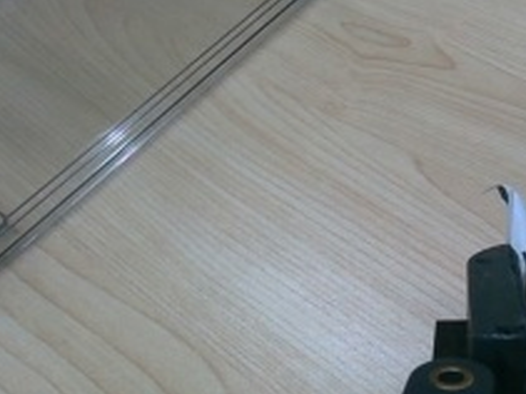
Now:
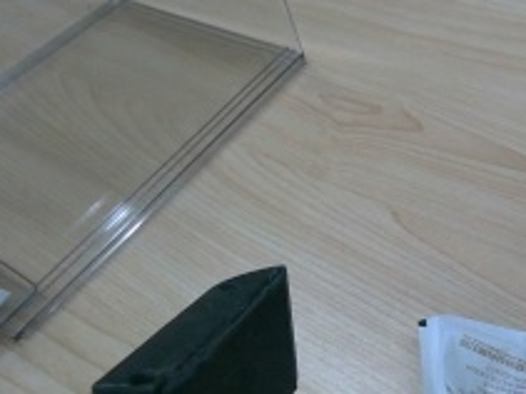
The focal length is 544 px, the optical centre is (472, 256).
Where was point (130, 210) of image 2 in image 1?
[119, 139]
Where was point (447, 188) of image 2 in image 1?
[480, 136]
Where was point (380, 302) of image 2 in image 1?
[394, 263]
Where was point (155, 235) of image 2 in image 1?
[145, 169]
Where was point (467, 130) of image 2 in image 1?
[507, 72]
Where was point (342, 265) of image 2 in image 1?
[353, 217]
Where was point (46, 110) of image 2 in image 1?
[35, 23]
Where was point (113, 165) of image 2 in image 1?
[104, 88]
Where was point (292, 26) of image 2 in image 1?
out of view
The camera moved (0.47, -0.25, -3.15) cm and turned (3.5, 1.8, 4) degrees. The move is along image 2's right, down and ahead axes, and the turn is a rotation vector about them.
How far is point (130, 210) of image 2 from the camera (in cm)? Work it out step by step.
Match in image 1: (119, 139)
Lens distortion: small
Without the rotation = (119, 139) rotated by (-3.5, -1.8, -4) degrees = (92, 197)
Disparity in x = 92 - 130 = -38 px
Pixels from centre = 92 - 472 = -380 px
Depth = (focal length * move right - pixels from centre * move ahead) / disparity = (544 * 0.47 - (-380) * (-3.15)) / (-38) = (255.68 - 1197) / (-38) = -941.32 / (-38) = 24.8 cm
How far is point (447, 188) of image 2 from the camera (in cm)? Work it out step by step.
Match in image 1: (480, 136)
Lens distortion: small
Without the rotation = (480, 136) rotated by (-3.5, -1.8, -4) degrees = (456, 171)
Disparity in y = 171 - 188 = -17 px
Pixels from centre = 171 - 256 = -85 px
Depth = (focal length * move down - pixels from centre * move ahead) / disparity = (544 * (-0.25) - (-85) * (-3.15)) / (-17) = (-136 - 267.75) / (-17) = -403.75 / (-17) = 23.8 cm
